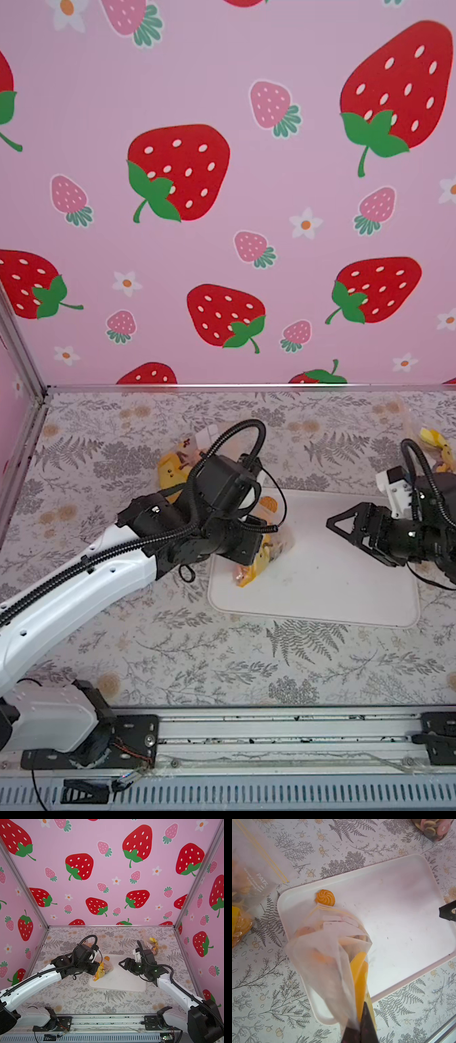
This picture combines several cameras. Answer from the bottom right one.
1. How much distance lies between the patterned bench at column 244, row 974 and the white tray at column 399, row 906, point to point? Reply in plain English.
Close to 13.7 inches.
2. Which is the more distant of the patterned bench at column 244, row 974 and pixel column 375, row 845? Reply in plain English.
pixel column 375, row 845
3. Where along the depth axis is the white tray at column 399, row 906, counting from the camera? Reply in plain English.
Looks like 11.5 inches.
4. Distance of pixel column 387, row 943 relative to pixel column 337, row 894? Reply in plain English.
About 6.1 inches, straight-line.
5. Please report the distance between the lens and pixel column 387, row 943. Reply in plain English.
Its depth is about 10.8 inches.
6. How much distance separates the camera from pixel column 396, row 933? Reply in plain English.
Approximately 11.0 inches.
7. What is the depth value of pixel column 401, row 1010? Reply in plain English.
Somewhere near 10.0 inches.
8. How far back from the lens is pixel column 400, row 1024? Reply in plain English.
9.8 inches, roughly.
